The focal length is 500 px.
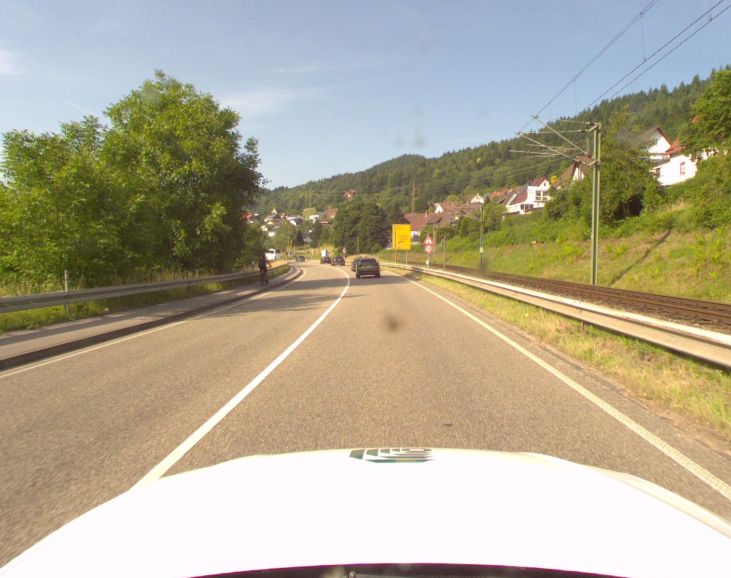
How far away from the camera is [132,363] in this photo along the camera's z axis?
7.54 m

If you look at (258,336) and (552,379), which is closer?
(552,379)

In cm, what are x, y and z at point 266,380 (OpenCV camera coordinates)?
(-120, 109, 631)

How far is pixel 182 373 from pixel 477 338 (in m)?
4.83

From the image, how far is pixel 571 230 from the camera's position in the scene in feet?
139

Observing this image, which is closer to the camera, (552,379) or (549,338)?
(552,379)

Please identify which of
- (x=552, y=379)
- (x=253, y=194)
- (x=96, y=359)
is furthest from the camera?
(x=253, y=194)

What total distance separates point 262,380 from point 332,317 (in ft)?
20.7

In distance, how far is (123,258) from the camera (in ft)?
48.5

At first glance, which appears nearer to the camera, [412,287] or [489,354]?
[489,354]

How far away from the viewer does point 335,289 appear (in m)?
23.5

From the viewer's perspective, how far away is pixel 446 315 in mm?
12300

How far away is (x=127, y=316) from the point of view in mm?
13035

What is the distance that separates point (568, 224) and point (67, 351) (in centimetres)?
4350

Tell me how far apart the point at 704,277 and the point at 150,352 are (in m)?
19.2

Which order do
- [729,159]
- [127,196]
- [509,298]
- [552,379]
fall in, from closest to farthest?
[552,379], [509,298], [127,196], [729,159]

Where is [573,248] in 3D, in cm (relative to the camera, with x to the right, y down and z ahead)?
(1567, -304, 3713)

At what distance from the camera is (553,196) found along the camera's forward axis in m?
50.0

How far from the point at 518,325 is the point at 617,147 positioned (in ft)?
94.3

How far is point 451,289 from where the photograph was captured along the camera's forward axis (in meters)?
19.6

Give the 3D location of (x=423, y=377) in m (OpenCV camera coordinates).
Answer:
(0.73, 1.06, 6.22)

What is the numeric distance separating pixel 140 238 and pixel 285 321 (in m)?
6.54

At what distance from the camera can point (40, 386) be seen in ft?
20.5
